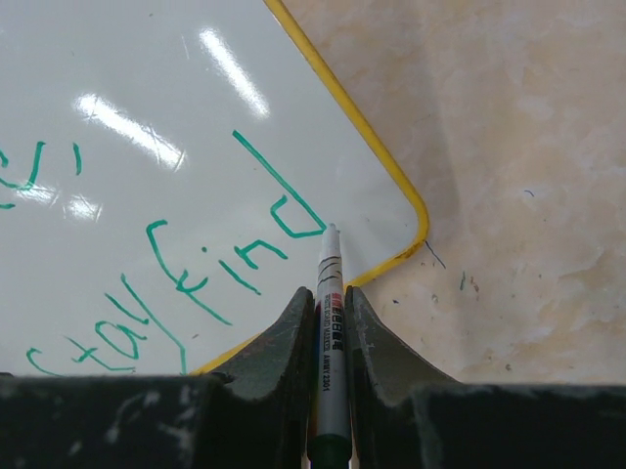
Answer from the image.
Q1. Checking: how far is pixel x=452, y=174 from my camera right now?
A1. 27.2 cm.

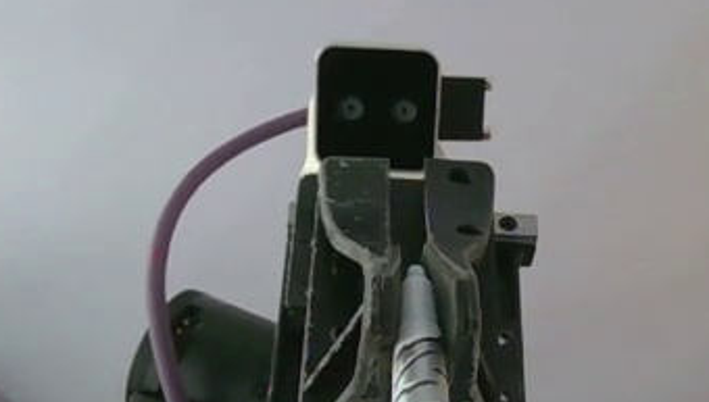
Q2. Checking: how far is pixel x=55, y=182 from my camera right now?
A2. 76.3 cm.

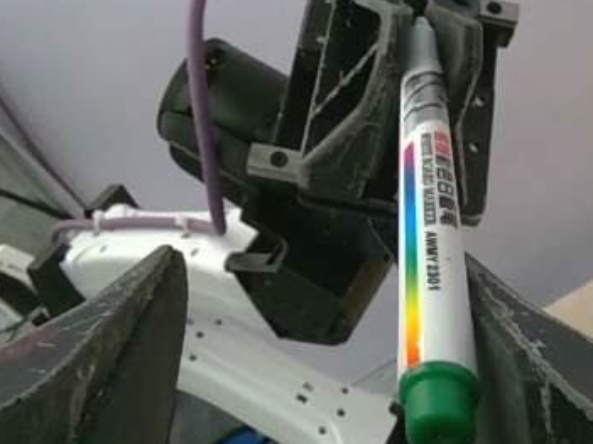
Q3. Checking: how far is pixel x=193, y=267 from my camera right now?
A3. 44.0 cm.

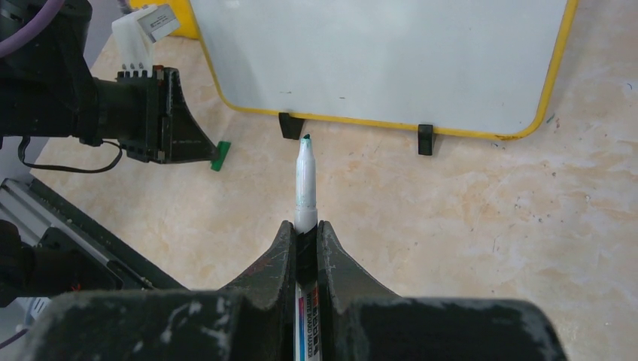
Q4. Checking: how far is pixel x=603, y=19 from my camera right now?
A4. 30.3 cm.

